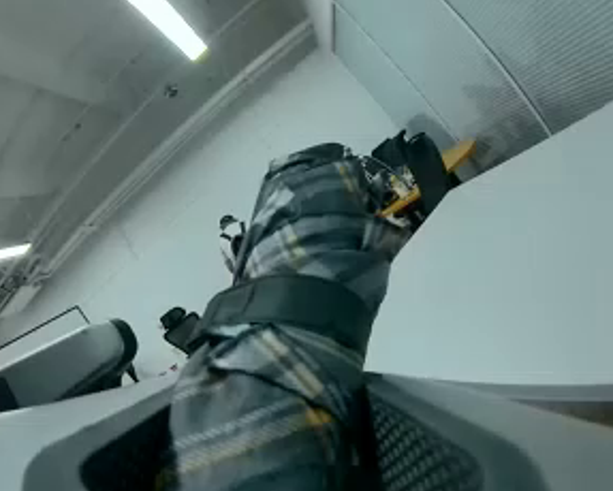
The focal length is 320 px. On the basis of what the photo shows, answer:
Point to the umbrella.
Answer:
[272, 402]

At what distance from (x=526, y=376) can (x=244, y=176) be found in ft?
12.558

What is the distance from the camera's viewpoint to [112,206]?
3.591m

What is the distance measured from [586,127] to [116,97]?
13.954ft

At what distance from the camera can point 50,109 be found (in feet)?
8.873

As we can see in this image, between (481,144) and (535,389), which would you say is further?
(481,144)

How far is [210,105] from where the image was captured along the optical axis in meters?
3.283

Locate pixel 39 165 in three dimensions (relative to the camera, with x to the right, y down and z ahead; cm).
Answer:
(-333.6, -92.3, 322.5)

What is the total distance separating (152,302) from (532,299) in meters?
4.491

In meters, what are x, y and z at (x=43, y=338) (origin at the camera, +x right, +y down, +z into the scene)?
(-2.153, 0.832, 2.205)

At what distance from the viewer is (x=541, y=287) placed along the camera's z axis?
0.462m

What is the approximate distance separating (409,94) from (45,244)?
5.117m

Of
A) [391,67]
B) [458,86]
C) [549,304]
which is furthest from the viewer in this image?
[391,67]

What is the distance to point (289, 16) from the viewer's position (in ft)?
11.342

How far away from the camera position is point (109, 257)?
412.2cm

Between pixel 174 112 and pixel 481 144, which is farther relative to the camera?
pixel 174 112

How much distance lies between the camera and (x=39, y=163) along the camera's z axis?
10.489ft

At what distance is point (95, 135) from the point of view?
3558mm
